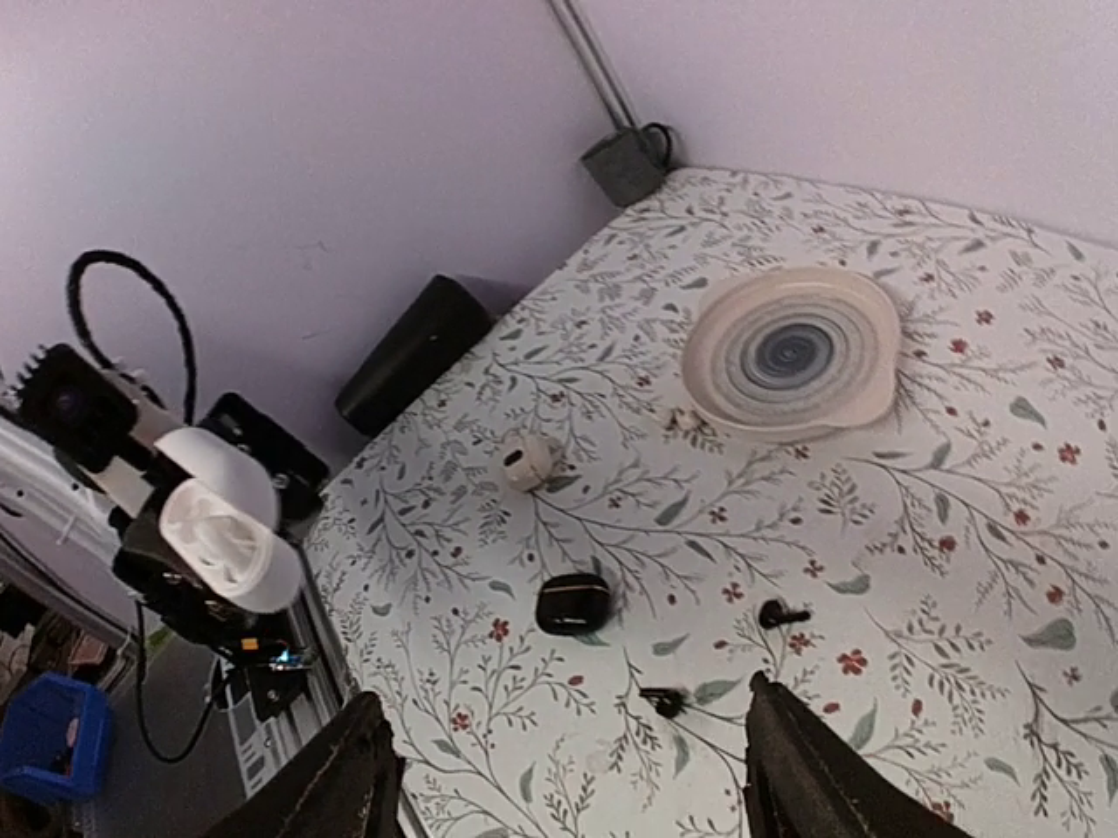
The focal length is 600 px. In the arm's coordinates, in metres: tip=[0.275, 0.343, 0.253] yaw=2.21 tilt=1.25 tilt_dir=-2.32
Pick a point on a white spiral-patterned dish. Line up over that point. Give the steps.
White spiral-patterned dish: pixel (790, 353)
Where the gripper would land: (795, 802)
Error right in the image ≈ 0.072 m
Error up in the image ≈ 0.322 m
Image right, in the arm's axes = (cos(yaw), sin(yaw)) = (cos(2.21), sin(2.21)) = (-0.597, 0.803)
Image up, in the arm's axes = (-sin(yaw), cos(yaw)) = (-0.803, -0.597)
Move = error right × image right + error up × image up = 0.072 × (-0.597, 0.803) + 0.322 × (-0.803, -0.597) = (-0.302, -0.134) m
Target = tip + move = (0.275, 0.343) + (-0.302, -0.134) = (-0.027, 0.209) m
Length of the move = √((-0.302)² + (-0.134)²) = 0.330 m
Lined up before moving (within 0.02 m)? 0.330 ≥ 0.02, so no
